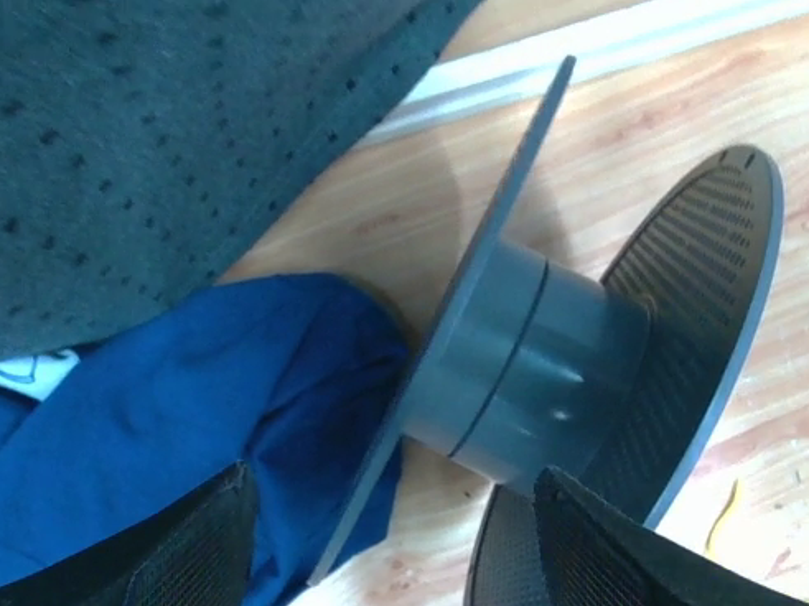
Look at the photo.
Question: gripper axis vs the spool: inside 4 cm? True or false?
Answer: False

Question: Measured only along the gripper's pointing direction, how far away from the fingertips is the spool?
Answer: 6.5 cm

